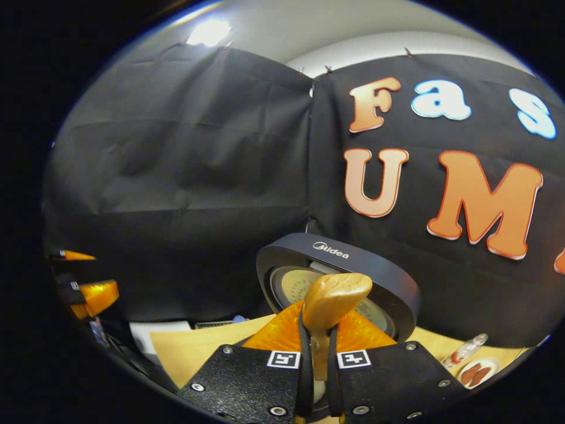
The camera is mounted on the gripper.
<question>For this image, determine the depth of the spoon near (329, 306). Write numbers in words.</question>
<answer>Nine centimetres</answer>
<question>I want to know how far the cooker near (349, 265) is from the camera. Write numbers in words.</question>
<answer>Thirteen centimetres</answer>
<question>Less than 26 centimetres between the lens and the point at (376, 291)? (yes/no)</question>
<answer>Yes</answer>
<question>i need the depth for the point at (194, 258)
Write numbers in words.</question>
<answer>Eighty-one centimetres</answer>
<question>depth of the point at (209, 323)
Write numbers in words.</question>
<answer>Eighty-six centimetres</answer>
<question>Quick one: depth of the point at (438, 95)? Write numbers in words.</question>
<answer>Thirty-seven centimetres</answer>
